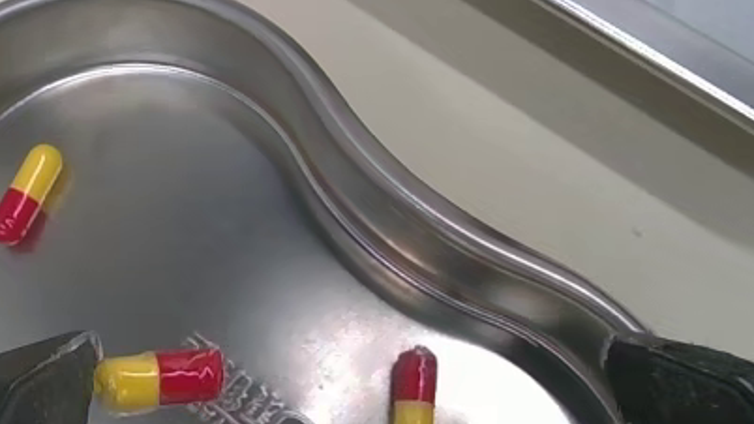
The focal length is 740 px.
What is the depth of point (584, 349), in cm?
13.6
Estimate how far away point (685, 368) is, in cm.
8.3
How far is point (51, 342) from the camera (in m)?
0.10
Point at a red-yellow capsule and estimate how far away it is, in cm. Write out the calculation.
Location: (19, 209)
Edges: (3, 243), (51, 147)
Span in the image = √((51 − 3)² + (243 − 147)²) = 107 px
Real span ≈ 2.2 cm
Distance from the camera = focal length × real span ÷ span in the image = 740 × 2.2 ÷ 107 = 15.2 cm
